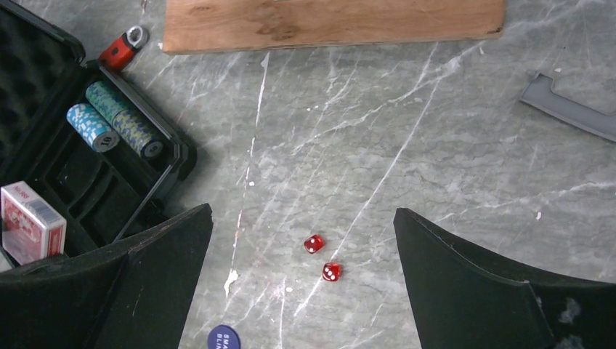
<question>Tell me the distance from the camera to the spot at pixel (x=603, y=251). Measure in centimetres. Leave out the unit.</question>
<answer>30.8</answer>
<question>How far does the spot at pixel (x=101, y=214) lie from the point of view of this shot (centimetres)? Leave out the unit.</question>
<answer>47.4</answer>
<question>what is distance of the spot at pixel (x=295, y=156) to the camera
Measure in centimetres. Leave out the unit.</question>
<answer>40.2</answer>
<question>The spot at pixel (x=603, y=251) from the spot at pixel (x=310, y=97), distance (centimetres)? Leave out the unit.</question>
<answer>35.0</answer>
